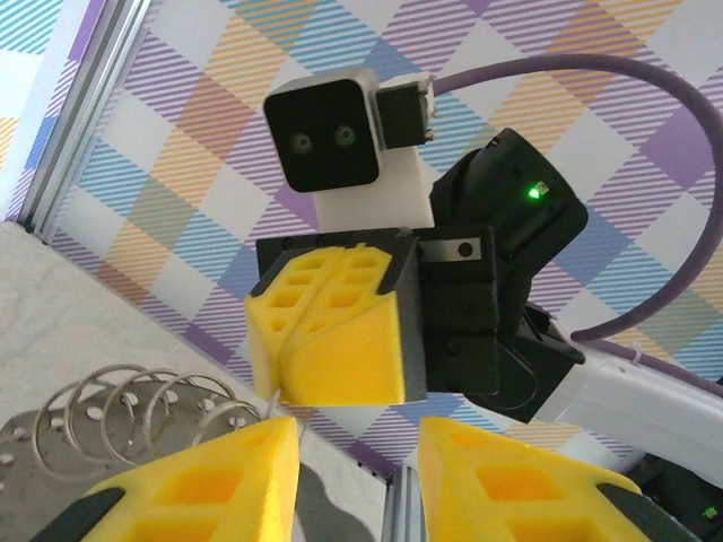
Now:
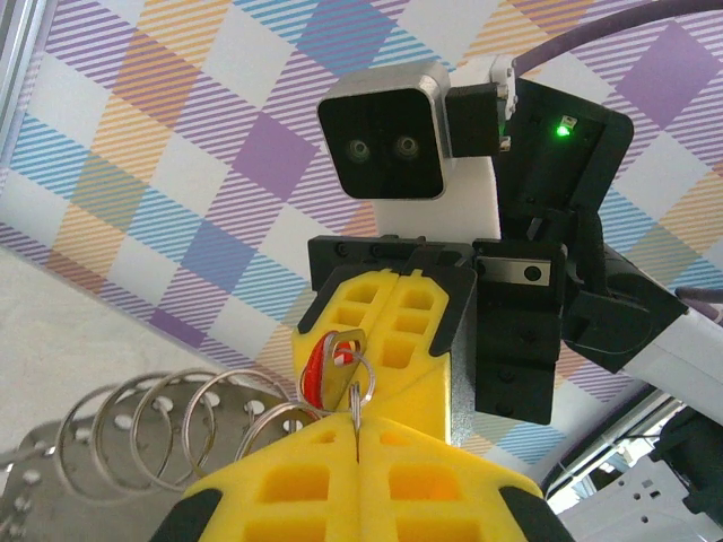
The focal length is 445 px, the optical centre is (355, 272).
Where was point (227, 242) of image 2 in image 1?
hidden
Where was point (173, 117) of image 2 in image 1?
[225, 151]
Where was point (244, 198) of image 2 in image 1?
[282, 227]
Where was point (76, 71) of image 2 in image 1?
[146, 106]
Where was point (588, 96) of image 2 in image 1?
[611, 155]
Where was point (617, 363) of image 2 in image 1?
moved
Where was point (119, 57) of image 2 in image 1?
[184, 95]
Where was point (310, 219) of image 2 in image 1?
hidden
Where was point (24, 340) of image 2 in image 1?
[73, 340]
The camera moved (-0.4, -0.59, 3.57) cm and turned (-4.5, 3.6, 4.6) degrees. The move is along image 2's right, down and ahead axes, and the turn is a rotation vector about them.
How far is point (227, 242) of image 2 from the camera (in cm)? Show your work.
Match in image 1: hidden, so can't triangulate
Depth ≈ 65.0 cm
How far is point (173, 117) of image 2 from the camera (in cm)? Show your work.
Match in image 1: (225, 151)
Lens distortion: small
With the camera's turn undone = (225, 151) rotated by (4.5, -3.6, -4.6) degrees = (179, 122)
Shift in x = 179 − 173 = 6 px, too small to triangulate
Depth ≈ 57.9 cm
